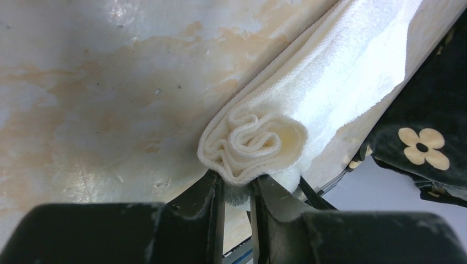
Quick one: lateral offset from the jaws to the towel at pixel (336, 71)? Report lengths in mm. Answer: Right by 63 millimetres.
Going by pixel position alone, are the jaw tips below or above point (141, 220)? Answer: Above.
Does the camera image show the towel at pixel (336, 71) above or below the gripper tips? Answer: Above.
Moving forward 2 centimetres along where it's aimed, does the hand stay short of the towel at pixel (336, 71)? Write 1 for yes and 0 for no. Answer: 1
